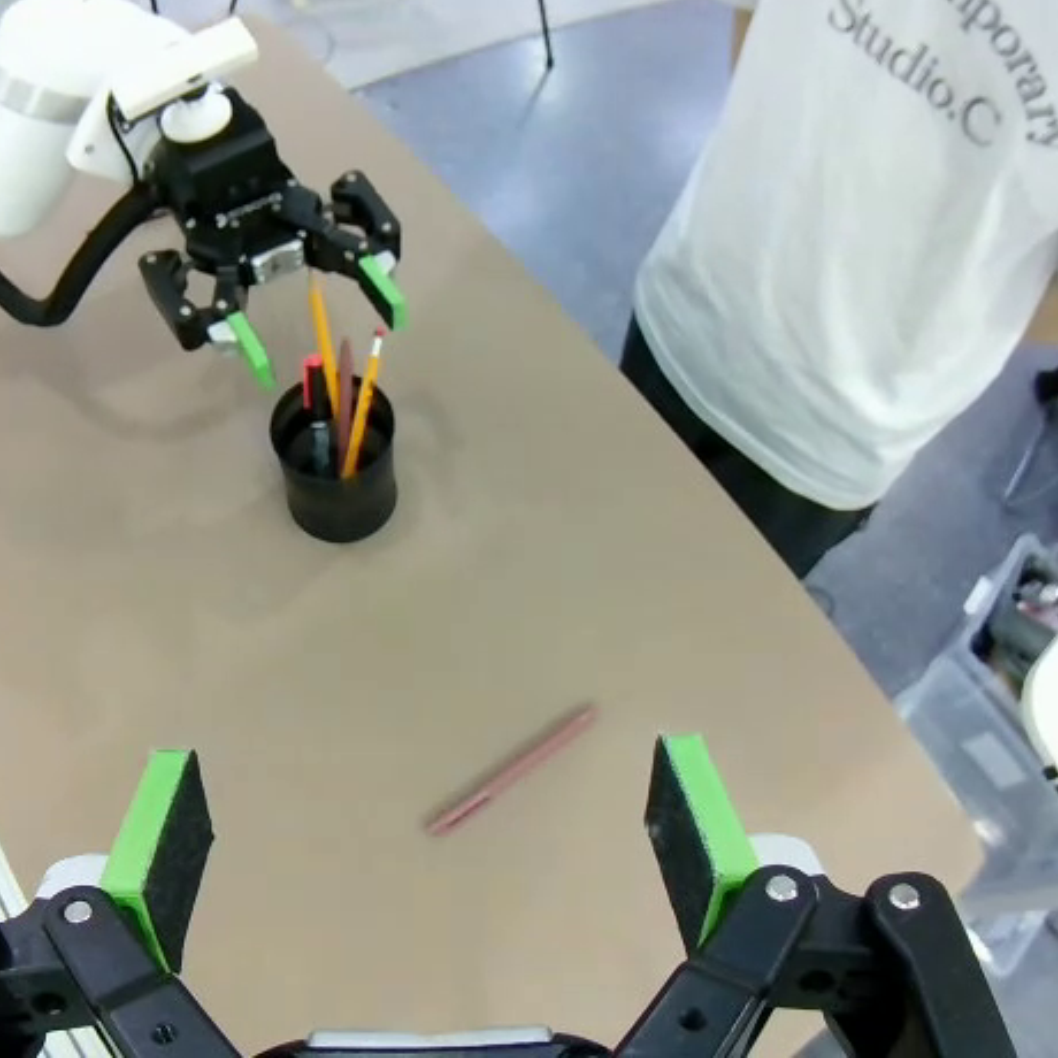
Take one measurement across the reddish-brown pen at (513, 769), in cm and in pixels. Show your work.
True size ≈ 13.9 cm
Endpoints: (431, 831), (596, 707)
Size in the image = √((596 - 431)² + (831 - 707)²) = 206 px
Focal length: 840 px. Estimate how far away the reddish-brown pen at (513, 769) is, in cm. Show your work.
Depth = focal length × true size / size in the image = 840 × 13.9 / 206 = 56.7 cm
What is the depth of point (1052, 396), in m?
1.758
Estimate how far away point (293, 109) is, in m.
0.822
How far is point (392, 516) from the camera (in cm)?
61.8
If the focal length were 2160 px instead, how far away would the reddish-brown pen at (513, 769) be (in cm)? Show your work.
Depth = focal length × true size / size in the image = 2160 × 13.9 / 206 = 145.7 cm
